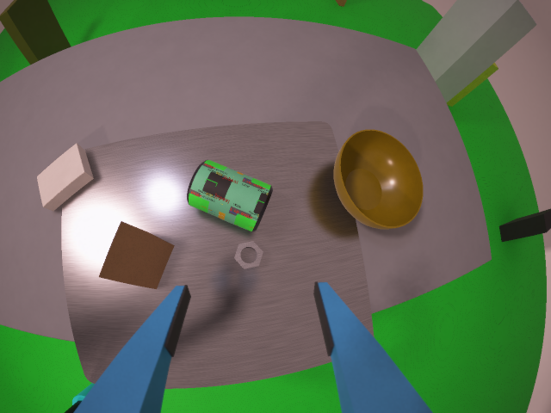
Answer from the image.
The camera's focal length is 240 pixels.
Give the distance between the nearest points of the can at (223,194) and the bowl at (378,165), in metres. Approx. 0.10 m.
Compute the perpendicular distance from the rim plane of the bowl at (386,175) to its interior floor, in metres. Approx. 0.07 m.
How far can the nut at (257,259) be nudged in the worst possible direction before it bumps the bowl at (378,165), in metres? Approx. 0.14 m.
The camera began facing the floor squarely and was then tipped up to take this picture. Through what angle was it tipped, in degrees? Approx. 17 deg.
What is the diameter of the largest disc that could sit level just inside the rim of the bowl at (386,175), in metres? Approx. 0.17 m.
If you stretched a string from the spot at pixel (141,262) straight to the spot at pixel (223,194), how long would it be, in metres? Approx. 0.15 m.
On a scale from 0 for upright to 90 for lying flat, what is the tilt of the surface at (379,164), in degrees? Approx. 49 deg.
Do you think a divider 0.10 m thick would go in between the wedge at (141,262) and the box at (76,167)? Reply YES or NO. YES.
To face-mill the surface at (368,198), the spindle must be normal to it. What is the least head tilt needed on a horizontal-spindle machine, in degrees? Approx. 90 deg.
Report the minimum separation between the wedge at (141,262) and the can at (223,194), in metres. Approx. 0.07 m.
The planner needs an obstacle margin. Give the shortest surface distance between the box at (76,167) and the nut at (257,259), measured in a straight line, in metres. Approx. 0.30 m.
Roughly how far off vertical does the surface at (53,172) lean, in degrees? Approx. 90 deg.
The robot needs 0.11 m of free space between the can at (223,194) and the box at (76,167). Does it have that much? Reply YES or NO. YES.
